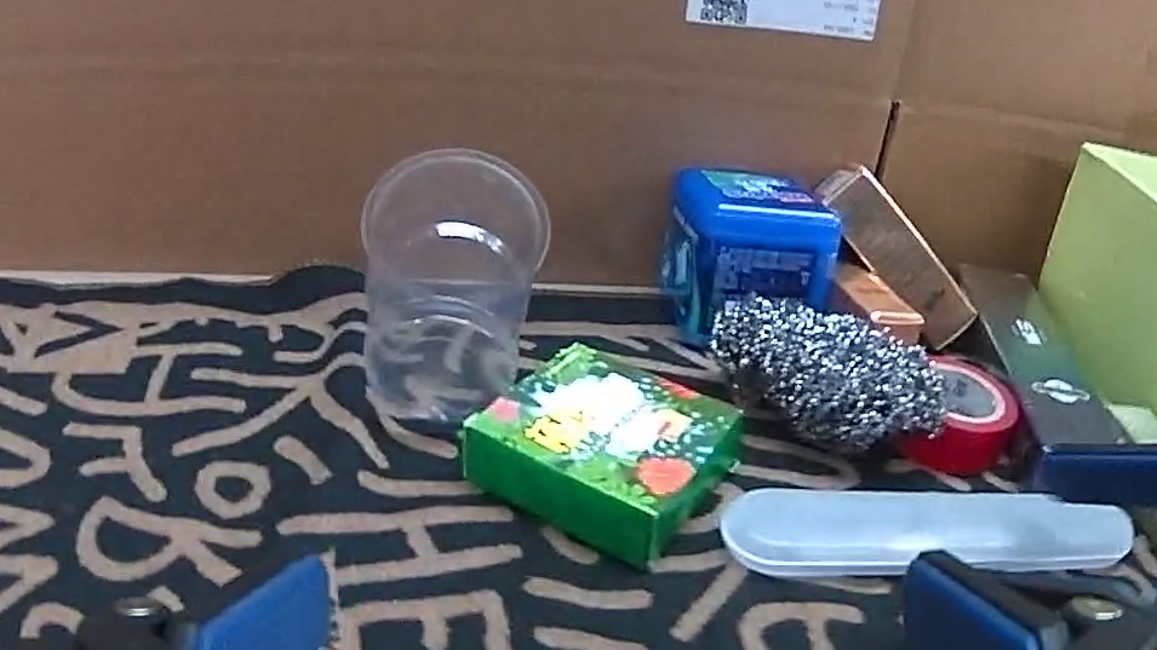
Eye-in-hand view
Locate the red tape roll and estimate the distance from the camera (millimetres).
(x=968, y=414), 292 millimetres
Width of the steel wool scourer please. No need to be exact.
about 43 millimetres
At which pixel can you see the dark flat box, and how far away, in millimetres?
(x=1053, y=363), 325 millimetres
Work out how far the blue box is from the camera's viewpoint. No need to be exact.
about 323 millimetres
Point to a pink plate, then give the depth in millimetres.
I can't spot any pink plate.
